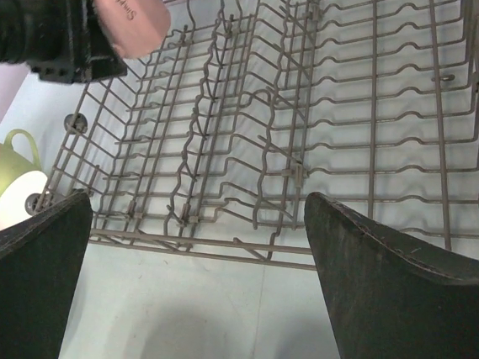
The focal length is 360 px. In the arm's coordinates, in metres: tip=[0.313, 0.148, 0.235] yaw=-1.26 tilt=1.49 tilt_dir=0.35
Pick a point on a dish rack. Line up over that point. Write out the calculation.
Dish rack: pixel (311, 87)
Where the gripper would land: (329, 307)
Error right in the image ≈ 0.032 m, ignoring height (the point only appears left of the landing spot because of the viewpoint)
Error up in the image ≈ 0.242 m
Image right, in the arm's axes = (cos(yaw), sin(yaw)) = (cos(-1.26), sin(-1.26)) = (0.306, -0.952)
Image up, in the arm's axes = (-sin(yaw), cos(yaw)) = (0.952, 0.306)
Move = error right · image right + error up · image up = 0.032 · (0.306, -0.952) + 0.242 · (0.952, 0.306) = (0.240, 0.044) m
New position = tip + move = (0.313, 0.148) + (0.240, 0.044) = (0.553, 0.192) m
Length of the move = √(0.240² + 0.044²) = 0.244 m
Lined up before moving (within 0.02 m)? 0.244 ≥ 0.02, so no
